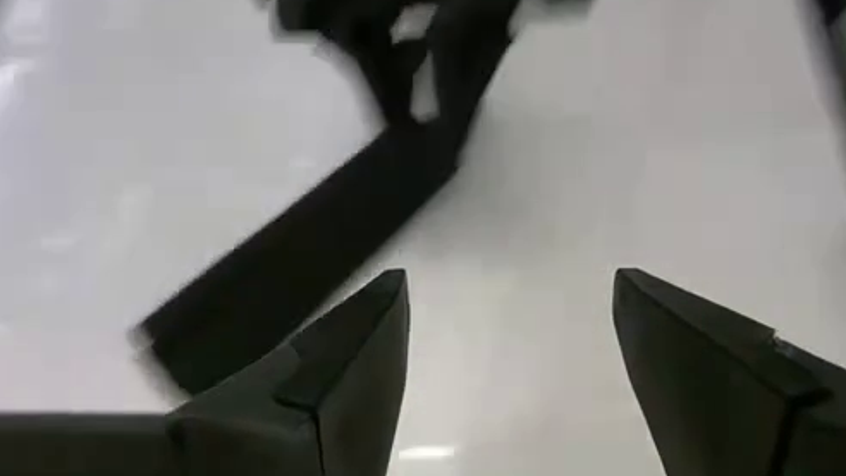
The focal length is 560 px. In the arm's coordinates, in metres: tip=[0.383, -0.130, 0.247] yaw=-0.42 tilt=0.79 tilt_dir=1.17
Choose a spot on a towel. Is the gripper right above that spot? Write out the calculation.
Towel: pixel (334, 251)
Going straight down, the gripper lands at: (486, 415)
Gap right in the image ≈ -0.098 m
Gap up in the image ≈ 0.099 m
Image right, in the arm's axes = (cos(yaw), sin(yaw)) = (cos(-0.42), sin(-0.42)) = (0.913, -0.408)
Image up, in the arm's axes = (-sin(yaw), cos(yaw)) = (0.408, 0.913)
Move = gap right × image right + gap up × image up = -0.098 × (0.913, -0.408) + 0.099 × (0.408, 0.913) = (-0.049, 0.130) m
Goal = tip + move = (0.383, -0.130) + (-0.049, 0.130) = (0.334, 0.000) m
Distance to move = √((-0.049)² + 0.130²) = 0.139 m
Lined up (within 0.02 m)? 0.139 ≥ 0.02, so no
